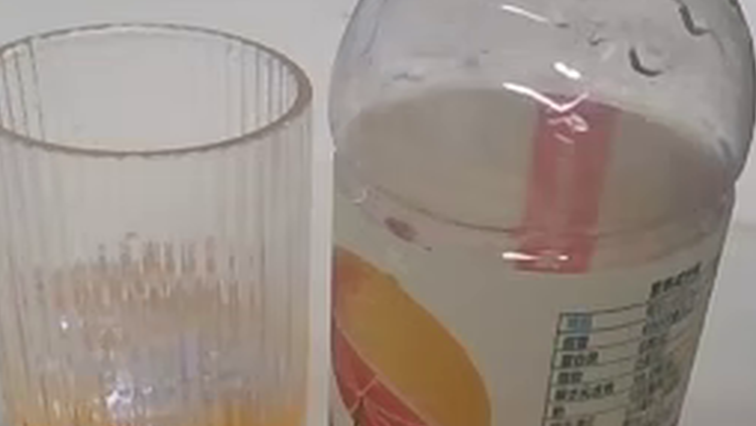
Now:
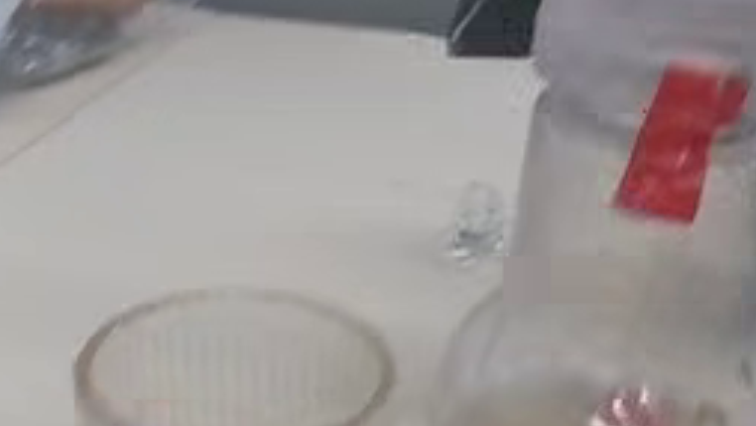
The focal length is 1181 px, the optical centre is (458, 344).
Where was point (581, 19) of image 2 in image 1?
out of view
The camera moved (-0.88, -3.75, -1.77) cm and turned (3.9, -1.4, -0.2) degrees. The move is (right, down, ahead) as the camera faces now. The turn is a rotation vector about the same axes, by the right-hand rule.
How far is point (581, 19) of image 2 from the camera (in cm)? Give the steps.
Same point in image 1: out of view, so can't triangulate
Depth by eye ≈ 16.3 cm
